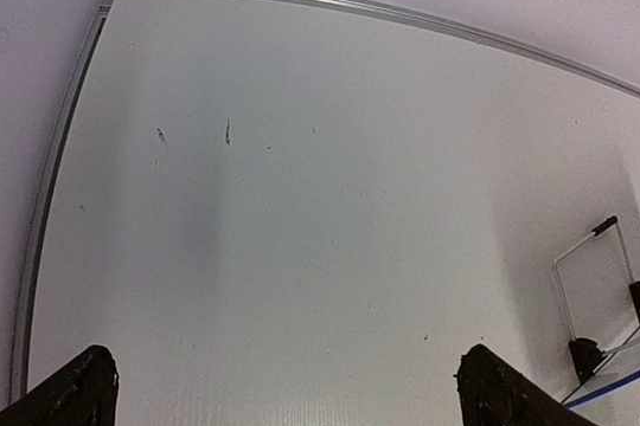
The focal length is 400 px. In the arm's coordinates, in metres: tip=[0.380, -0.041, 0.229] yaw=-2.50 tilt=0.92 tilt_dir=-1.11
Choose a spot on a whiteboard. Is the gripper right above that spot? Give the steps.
Whiteboard: pixel (309, 202)
Where the gripper would land: (229, 355)
Error right in the image ≈ 0.067 m
Error up in the image ≈ 0.135 m
Image right, in the arm's axes = (cos(yaw), sin(yaw)) = (cos(-2.50), sin(-2.50)) = (-0.801, -0.598)
Image up, in the arm's axes = (-sin(yaw), cos(yaw)) = (0.598, -0.801)
Move = error right × image right + error up × image up = 0.067 × (-0.801, -0.598) + 0.135 × (0.598, -0.801) = (0.027, -0.148) m
Goal = tip + move = (0.380, -0.041) + (0.027, -0.148) = (0.407, -0.189) m
Length of the move = √(0.027² + (-0.148)²) = 0.150 m
Lined up (within 0.02 m)? 0.150 ≥ 0.02, so no
